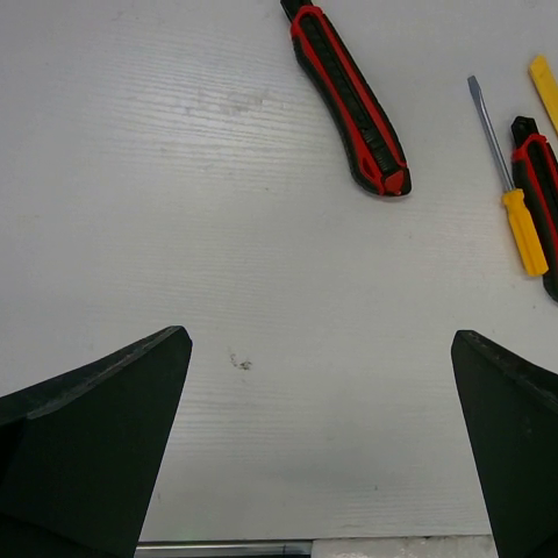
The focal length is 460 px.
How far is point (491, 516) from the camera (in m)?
0.115
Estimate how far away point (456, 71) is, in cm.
34.0
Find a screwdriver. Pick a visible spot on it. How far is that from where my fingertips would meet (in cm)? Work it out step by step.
Where the fingertips would meet: at (320, 338), depth ~ 14.9 cm
Screwdriver: at (521, 221), depth ~ 34.3 cm
Forward = object depth - fingertip depth = 34.3 - 14.9 = 19.4 cm
Right of the fingertips ~ 14.5 cm
Down from the fingertips ~ -6.6 cm
Straight-line distance = sqrt(forward**2 + right**2 + down**2) = sqrt(19.4**2 + 14.5**2 + (-6.6)**2) = 25.1 cm
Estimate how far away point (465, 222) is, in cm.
35.0
